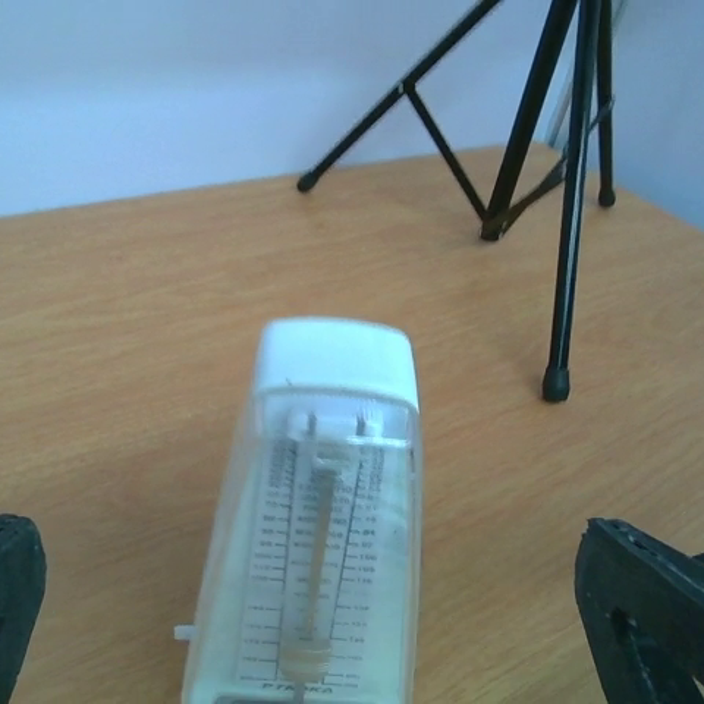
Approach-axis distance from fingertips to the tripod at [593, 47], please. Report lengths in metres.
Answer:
Around 0.381 metres
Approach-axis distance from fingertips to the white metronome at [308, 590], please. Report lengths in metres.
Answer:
Around 0.044 metres
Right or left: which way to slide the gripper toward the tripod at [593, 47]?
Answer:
Right
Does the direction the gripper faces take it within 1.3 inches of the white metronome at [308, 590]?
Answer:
Nope
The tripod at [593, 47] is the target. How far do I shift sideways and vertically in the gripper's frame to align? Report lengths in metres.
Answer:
Right by 0.194 metres and up by 0.087 metres
